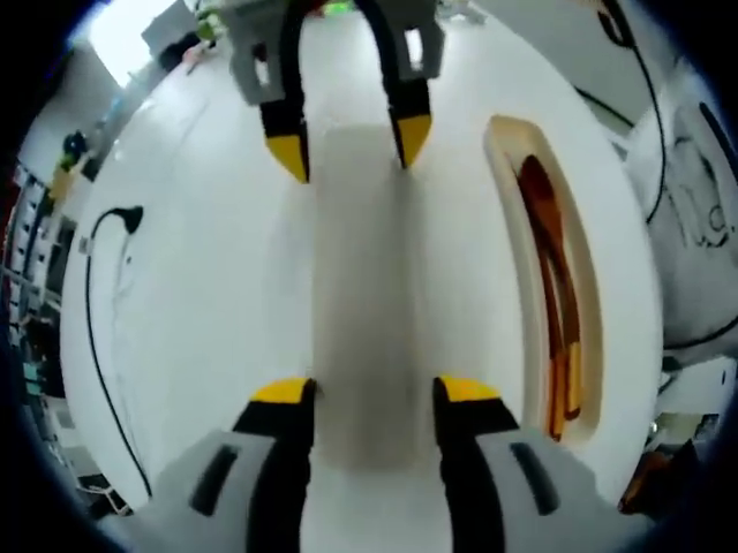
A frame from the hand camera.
Judging by eye, the point at (524, 163) is 13.6 centimetres from the camera.
From the point at (488, 318) to the point at (343, 114) it is 20.1 centimetres.
In this image, the depth of the point at (343, 114) is roughly 18.1 centimetres.
Along the camera's viewing axis, the point at (488, 318) is 12.8 centimetres out.
Looking at the point at (315, 434) and the point at (467, 93), what sits nearer the lens is the point at (315, 434).
